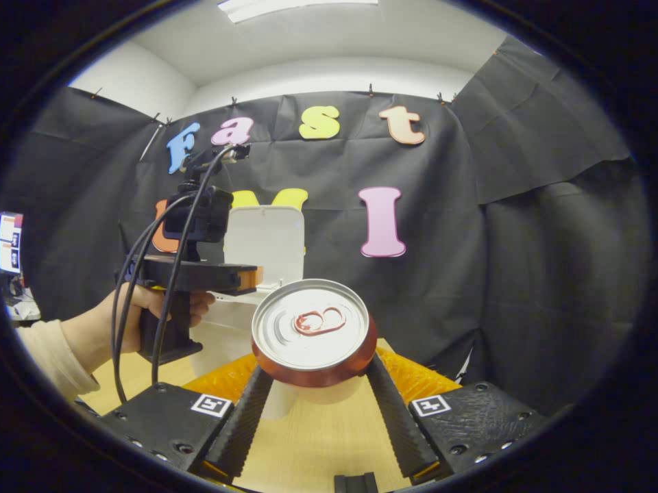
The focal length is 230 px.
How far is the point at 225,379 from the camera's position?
3.29 inches

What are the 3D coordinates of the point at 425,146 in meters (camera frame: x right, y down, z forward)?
(0.426, -0.503, 0.800)

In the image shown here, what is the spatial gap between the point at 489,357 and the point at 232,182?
137.7cm

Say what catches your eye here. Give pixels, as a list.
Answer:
- cream sleeve (49, 348)

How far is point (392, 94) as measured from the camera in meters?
0.86

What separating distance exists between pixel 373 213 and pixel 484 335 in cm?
72.6

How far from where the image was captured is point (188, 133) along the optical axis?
91.9cm

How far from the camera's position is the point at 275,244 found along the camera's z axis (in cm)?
47.1

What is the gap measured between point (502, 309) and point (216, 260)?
1.16 metres

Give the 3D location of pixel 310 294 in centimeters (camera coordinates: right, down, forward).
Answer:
(-1.0, 2.9, 11.4)

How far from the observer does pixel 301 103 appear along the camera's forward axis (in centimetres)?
90.8

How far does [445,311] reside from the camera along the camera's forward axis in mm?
752

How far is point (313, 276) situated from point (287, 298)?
71.4 centimetres

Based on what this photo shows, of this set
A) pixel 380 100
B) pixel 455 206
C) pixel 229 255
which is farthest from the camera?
pixel 380 100

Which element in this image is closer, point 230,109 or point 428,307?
point 428,307

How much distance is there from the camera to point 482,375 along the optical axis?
57.4cm

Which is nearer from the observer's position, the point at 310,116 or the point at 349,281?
the point at 349,281

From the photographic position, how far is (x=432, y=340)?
2.460ft
